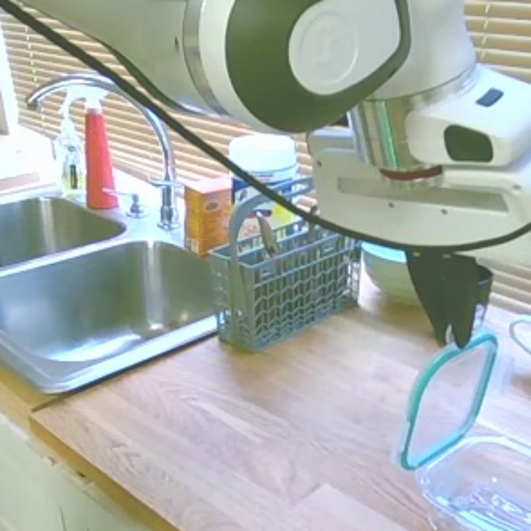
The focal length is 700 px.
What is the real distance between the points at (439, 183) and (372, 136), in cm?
5.9
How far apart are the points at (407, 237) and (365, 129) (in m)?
0.100
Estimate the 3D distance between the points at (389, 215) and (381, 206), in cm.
0.9
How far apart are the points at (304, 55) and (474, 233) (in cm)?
18.6
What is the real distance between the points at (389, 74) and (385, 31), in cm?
2.7
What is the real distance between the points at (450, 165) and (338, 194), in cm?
11.8
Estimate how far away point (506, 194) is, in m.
0.447
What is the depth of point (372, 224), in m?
0.538
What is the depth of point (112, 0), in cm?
40.4
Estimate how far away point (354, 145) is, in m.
0.502
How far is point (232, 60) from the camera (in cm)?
34.9
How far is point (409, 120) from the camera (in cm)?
42.8
